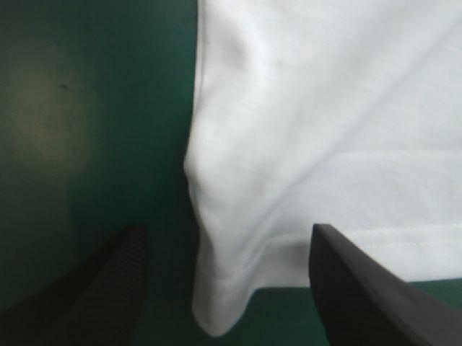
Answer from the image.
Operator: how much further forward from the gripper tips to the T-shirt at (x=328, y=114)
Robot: around 1.4 centimetres
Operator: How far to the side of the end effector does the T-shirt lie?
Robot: right by 3.1 centimetres
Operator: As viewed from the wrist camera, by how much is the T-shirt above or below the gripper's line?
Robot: up by 4.3 centimetres
